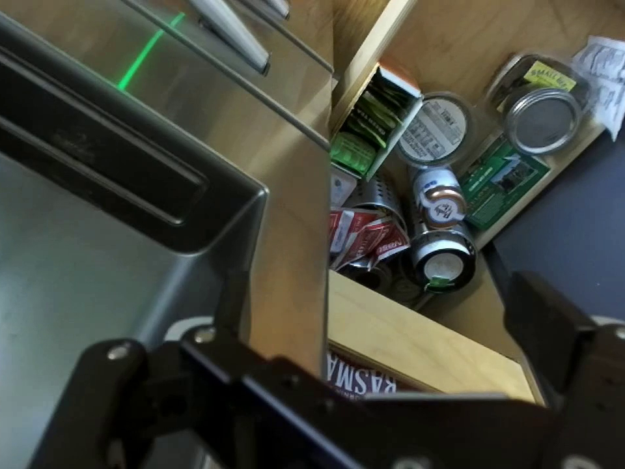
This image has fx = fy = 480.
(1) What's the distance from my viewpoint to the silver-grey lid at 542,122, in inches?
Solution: Roughly 24.8 in
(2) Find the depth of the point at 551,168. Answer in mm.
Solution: Roughly 709 mm
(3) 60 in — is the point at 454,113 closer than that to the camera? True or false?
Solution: True
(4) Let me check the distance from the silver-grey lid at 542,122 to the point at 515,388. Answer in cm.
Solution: Roughly 33.3 cm
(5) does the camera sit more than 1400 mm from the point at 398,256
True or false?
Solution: False
